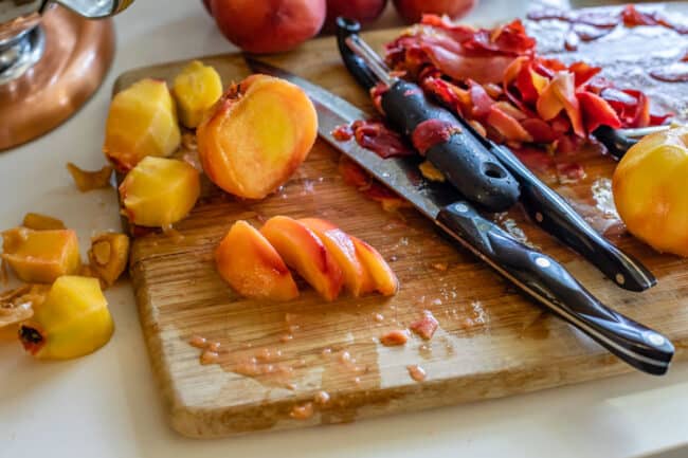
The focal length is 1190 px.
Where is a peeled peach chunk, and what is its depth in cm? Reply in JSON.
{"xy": [256, 135], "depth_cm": 58.6}
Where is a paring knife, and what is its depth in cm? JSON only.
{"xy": [491, 240], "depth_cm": 55.3}
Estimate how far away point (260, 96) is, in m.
0.585
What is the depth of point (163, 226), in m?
0.584
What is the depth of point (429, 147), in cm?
60.7
